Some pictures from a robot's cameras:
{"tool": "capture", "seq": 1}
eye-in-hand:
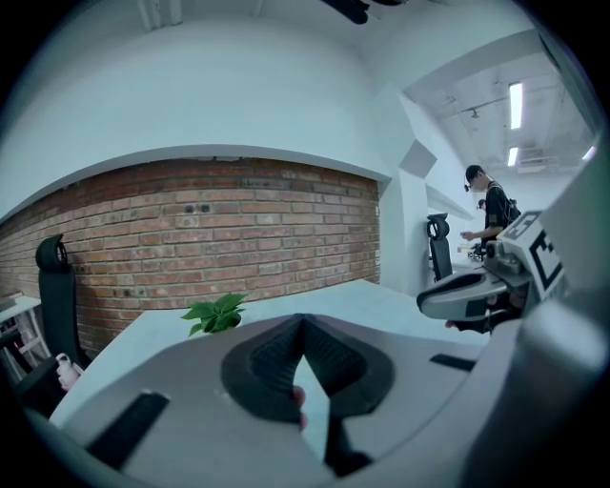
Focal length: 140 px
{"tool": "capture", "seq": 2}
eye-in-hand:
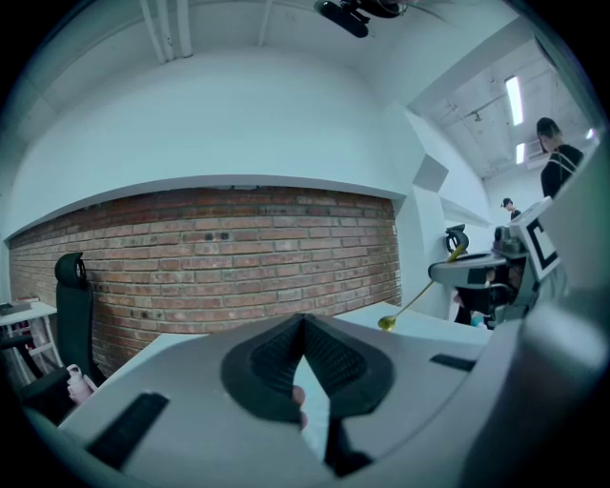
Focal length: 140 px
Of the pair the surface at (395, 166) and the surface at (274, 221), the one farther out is the surface at (395, 166).
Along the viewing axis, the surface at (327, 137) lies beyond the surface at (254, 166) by 5.2 inches.
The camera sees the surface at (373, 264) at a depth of 32.4 inches.
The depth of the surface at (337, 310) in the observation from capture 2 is 28.3 inches.
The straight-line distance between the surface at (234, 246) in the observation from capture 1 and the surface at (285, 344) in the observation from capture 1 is 24.0 inches.
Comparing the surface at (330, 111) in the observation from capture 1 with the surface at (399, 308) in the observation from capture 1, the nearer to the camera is the surface at (399, 308) in the observation from capture 1.
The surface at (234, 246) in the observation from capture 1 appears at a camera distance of 23.8 inches.
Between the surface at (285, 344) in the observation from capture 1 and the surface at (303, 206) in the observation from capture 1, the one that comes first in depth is the surface at (285, 344) in the observation from capture 1.
